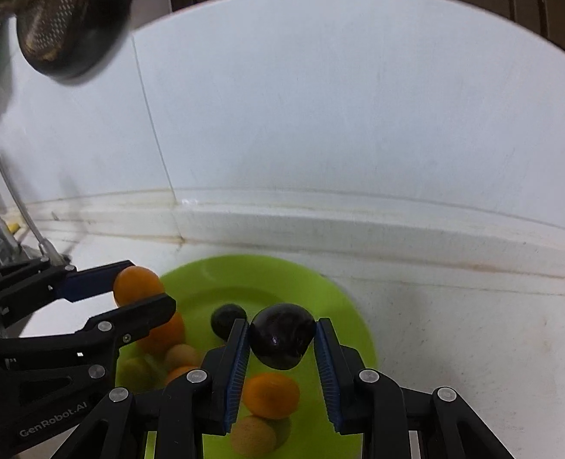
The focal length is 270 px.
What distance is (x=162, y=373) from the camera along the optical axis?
0.16 meters

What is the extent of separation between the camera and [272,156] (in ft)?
0.75

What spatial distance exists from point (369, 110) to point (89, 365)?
230 millimetres

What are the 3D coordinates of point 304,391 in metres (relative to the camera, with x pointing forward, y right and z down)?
(0.149, 0.014, 0.105)

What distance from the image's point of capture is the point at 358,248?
249mm

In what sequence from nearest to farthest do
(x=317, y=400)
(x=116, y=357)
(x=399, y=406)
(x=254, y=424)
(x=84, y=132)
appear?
1. (x=399, y=406)
2. (x=116, y=357)
3. (x=254, y=424)
4. (x=317, y=400)
5. (x=84, y=132)

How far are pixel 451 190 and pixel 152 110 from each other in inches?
11.41

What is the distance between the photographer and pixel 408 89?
0.16m

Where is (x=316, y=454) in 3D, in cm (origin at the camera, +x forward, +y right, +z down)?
(10.9, 1.9, 12.6)

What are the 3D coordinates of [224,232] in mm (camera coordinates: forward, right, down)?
(279, -61, 3)

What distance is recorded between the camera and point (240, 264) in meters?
0.23

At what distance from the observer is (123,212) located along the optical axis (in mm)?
303

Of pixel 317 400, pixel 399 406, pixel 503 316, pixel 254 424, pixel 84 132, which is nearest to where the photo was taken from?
pixel 399 406

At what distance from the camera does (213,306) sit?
0.702 ft

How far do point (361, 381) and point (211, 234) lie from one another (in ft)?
0.80

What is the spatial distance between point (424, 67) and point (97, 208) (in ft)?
1.37

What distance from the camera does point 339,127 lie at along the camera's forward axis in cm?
19.9

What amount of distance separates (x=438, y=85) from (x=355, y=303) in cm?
19.1

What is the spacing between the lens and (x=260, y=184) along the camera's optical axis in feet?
0.82

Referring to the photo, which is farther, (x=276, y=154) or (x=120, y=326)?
(x=276, y=154)

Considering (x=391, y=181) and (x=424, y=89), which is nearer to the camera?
(x=424, y=89)

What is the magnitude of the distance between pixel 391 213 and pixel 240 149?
148mm
